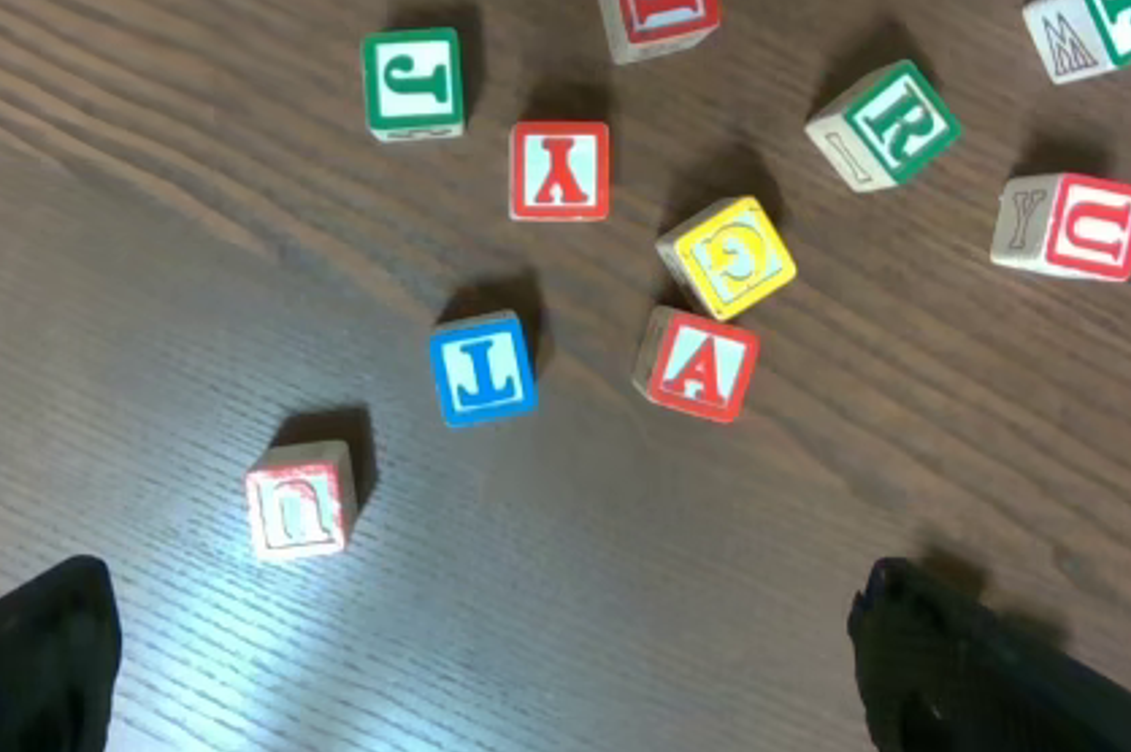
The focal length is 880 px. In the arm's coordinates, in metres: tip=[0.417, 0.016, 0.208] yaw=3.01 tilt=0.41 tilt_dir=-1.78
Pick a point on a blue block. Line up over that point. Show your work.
Blue block: pixel (482, 369)
Going straight down, the gripper lands at: (456, 378)
Offset right in the picture ≈ 0.009 m
Offset up in the picture ≈ 0.003 m
Picture right, in the arm's axes = (cos(yaw), sin(yaw)) = (cos(3.01), sin(3.01)) = (-0.991, 0.131)
Picture up, in the arm's axes = (-sin(yaw), cos(yaw)) = (-0.131, -0.991)
Move = offset right * picture right + offset up * picture up = 0.009 * (-0.991, 0.131) + 0.003 * (-0.131, -0.991) = (-0.009, -0.002) m
New position = tip + move = (0.417, 0.016) + (-0.009, -0.002) = (0.408, 0.014) m
Distance to move = sqrt((-0.009)^2 + (-0.002)^2) = 0.009 m
Lined up before moving (within 0.02 m)? 0.009 < 0.02, so yes
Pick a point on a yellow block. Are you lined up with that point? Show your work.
Yellow block: pixel (734, 258)
Going straight down, the gripper lands at: (456, 378)
Offset right in the picture ≈ 0.088 m
Offset up in the picture ≈ 0.039 m
Picture right, in the arm's axes = (cos(yaw), sin(yaw)) = (cos(3.01), sin(3.01)) = (-0.991, 0.131)
Picture up, in the arm's axes = (-sin(yaw), cos(yaw)) = (-0.131, -0.991)
Move = offset right * picture right + offset up * picture up = 0.088 * (-0.991, 0.131) + 0.039 * (-0.131, -0.991) = (-0.092, -0.027) m
New position = tip + move = (0.417, 0.016) + (-0.092, -0.027) = (0.325, -0.011) m
Distance to move = sqrt((-0.092)^2 + (-0.027)^2) = 0.096 m
Lined up (within 0.02 m)? 0.096 >= 0.02, so no
